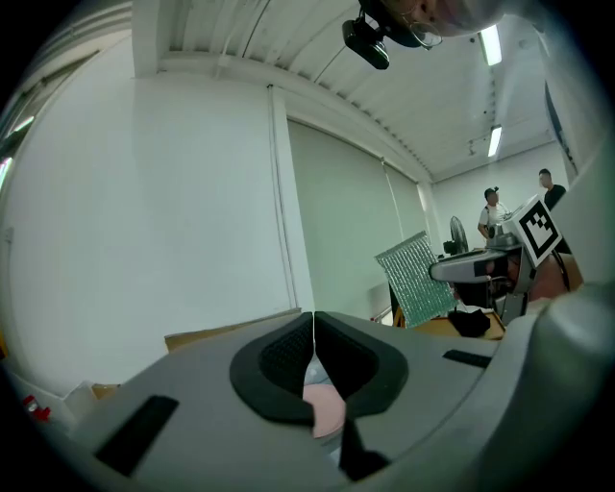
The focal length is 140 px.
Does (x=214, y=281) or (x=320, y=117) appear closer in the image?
(x=214, y=281)

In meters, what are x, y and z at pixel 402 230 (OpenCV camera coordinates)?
(1.345, -0.195, 1.897)

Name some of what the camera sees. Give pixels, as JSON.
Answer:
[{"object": "plate", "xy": [327, 408]}]

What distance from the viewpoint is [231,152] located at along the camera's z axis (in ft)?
2.18

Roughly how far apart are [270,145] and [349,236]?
3.068ft

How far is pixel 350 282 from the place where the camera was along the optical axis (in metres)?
1.16

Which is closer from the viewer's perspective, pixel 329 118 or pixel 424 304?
pixel 424 304

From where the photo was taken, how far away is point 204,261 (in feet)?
1.73

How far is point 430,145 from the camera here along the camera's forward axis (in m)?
1.94

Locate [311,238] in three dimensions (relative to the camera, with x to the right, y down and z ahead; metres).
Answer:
(0.016, -0.034, 1.027)

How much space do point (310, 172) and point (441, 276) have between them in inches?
47.25

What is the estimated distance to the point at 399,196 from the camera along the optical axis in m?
2.08

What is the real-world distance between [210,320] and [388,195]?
229.1cm

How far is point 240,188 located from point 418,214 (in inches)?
124.22

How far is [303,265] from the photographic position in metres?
0.74

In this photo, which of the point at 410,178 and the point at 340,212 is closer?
the point at 340,212

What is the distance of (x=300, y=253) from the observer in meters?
0.74

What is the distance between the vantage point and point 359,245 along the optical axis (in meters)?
1.31
